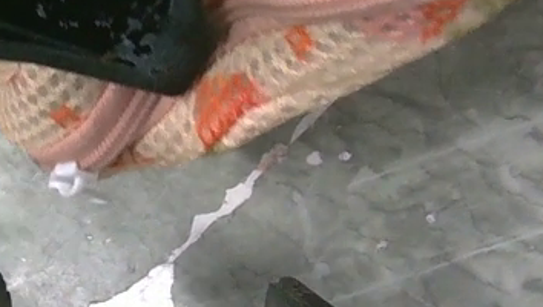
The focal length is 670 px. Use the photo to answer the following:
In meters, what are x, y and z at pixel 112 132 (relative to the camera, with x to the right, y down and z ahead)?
(-0.029, -0.004, 0.119)

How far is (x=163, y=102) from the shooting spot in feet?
0.395

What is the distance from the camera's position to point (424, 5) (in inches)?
3.61

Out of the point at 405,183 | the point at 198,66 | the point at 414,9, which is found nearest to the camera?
the point at 414,9

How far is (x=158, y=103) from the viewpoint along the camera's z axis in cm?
12.1

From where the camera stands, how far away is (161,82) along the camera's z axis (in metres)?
0.112

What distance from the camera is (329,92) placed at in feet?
0.351

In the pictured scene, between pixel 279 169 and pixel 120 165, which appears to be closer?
pixel 120 165

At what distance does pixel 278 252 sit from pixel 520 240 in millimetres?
64

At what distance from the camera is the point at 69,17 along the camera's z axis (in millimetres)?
98

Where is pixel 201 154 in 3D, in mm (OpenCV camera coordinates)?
(-13, 0, 123)

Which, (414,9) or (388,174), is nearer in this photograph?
(414,9)

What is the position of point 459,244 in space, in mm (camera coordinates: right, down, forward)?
(50, 25, 189)

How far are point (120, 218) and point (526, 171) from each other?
4.56 inches

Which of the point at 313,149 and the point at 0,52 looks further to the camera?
the point at 313,149

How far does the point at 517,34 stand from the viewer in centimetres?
19.6

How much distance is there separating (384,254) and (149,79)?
0.342 feet

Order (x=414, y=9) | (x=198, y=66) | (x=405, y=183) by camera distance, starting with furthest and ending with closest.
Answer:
(x=405, y=183) → (x=198, y=66) → (x=414, y=9)

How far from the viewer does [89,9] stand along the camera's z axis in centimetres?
9.9

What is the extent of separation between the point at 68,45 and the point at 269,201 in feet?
0.351

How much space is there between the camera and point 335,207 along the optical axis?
0.641ft

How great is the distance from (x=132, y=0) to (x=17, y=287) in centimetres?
13.9

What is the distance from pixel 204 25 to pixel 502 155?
11.1 cm
